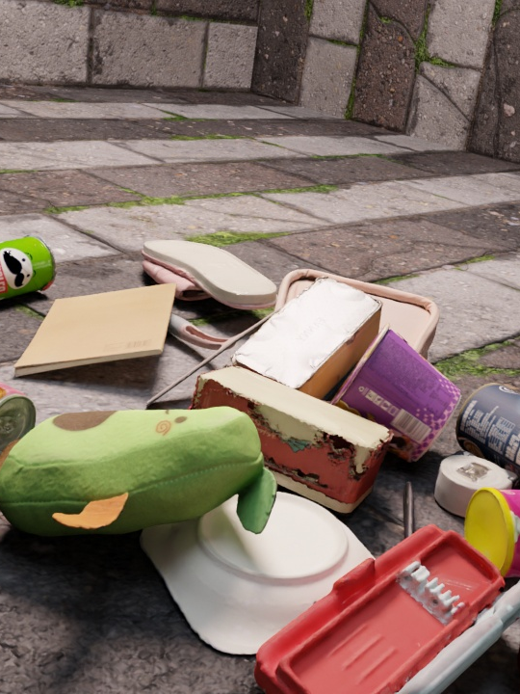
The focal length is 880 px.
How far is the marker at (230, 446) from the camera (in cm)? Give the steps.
Edges: (175, 433), (258, 433)
True span across the view ~ 7.5 cm
Span in pixels = 258 - 175 = 83 px
Depth = focal length * true span / span in pixels = 880 * 7.5 / 83 = 79.5 cm
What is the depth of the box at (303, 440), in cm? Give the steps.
Edges: (192, 397), (376, 477)
True span across the view ~ 17.4 cm
Span in pixels = sqrt((376 - 192)**2 + (477 - 397)**2) = 201 px
Depth = focal length * true span / span in pixels = 880 * 17.4 / 201 = 76.2 cm
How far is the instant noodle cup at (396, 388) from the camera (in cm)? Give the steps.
Edges: (356, 364), (439, 433)
True span across the view ~ 10.3 cm
Span in pixels = sqrt((439 - 356)**2 + (433 - 364)**2) = 108 px
Depth = focal length * true span / span in pixels = 880 * 10.3 / 108 = 83.9 cm
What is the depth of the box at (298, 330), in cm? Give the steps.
Edges: (357, 288), (275, 381)
True span across the view ~ 12.5 cm
Span in pixels = sqrt((357 - 275)**2 + (381 - 288)**2) = 124 px
Depth = focal length * true span / span in pixels = 880 * 12.5 / 124 = 88.7 cm
